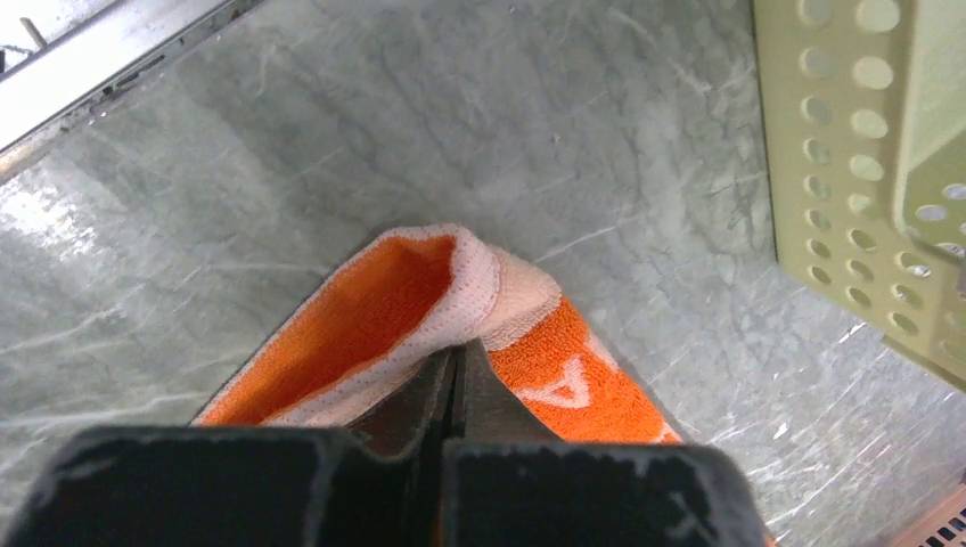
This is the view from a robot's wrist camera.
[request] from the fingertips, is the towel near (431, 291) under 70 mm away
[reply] yes
